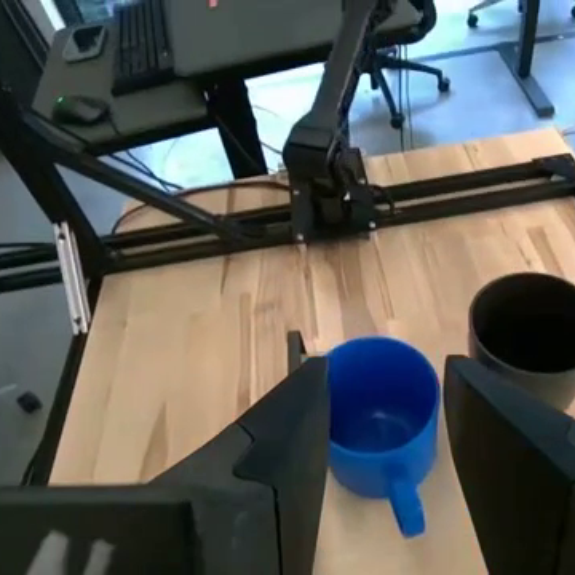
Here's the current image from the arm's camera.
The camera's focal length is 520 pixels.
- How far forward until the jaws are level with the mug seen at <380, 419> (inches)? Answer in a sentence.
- The forward distance from the fingertips along the approach axis to the mug seen at <380, 419> is 9.6 in.
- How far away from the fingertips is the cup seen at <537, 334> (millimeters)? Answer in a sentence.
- Right now, the cup seen at <537, 334> is 261 mm from the gripper tips.
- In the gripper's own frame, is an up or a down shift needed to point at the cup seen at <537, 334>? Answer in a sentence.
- In gripper coordinates, the vertical direction toward the cup seen at <537, 334> is down.
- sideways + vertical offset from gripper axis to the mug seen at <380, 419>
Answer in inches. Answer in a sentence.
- In the tool frame, pointing the fingers straight at the mug seen at <380, 419> calls for a shift of 0.7 in right and 7.1 in down.
